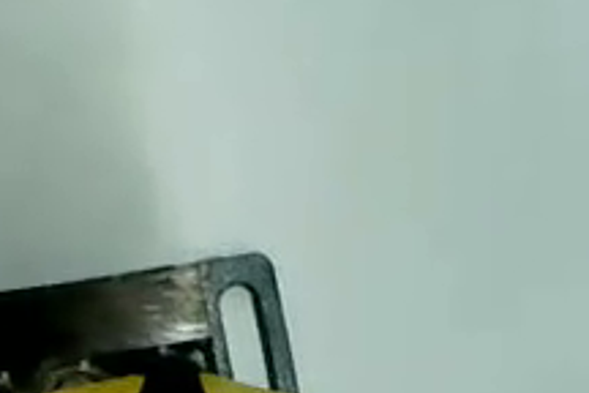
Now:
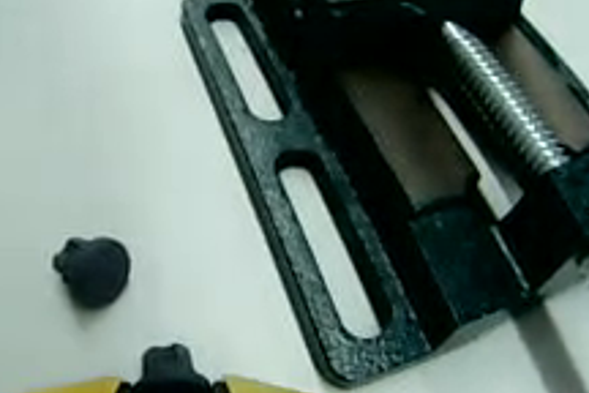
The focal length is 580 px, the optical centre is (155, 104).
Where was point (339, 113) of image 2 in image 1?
out of view
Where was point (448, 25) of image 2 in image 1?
out of view
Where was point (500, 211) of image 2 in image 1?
out of view
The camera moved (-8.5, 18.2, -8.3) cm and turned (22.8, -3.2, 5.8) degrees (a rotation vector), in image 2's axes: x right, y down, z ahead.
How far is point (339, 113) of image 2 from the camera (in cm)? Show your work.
In image 1: out of view, so can't triangulate
Depth by eye ≈ 16.1 cm
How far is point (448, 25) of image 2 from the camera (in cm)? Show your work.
In image 1: out of view, so can't triangulate
Depth by eye ≈ 15.6 cm
